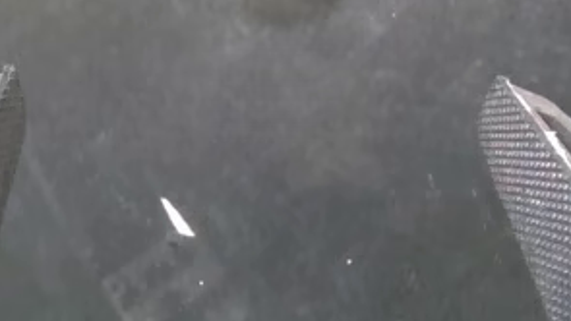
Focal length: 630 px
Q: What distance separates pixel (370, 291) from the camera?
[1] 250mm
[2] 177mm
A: 1
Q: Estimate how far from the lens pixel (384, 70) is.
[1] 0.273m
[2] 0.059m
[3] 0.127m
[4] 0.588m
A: 1
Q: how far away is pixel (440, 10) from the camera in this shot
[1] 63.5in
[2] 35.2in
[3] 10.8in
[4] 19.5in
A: 3
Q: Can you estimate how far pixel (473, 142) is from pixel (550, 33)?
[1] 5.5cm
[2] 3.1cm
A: 1
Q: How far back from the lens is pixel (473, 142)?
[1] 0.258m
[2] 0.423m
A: 1
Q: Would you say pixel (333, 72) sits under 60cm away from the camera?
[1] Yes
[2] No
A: 1
